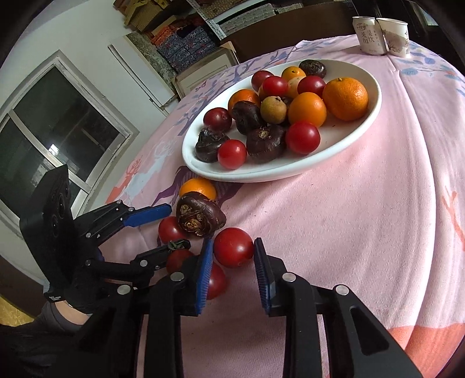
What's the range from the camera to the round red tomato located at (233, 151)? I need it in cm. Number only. 15.9
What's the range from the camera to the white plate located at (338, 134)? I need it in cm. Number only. 13.5
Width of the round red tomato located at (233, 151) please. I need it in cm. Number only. 2.8
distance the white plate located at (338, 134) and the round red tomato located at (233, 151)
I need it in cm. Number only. 10.0
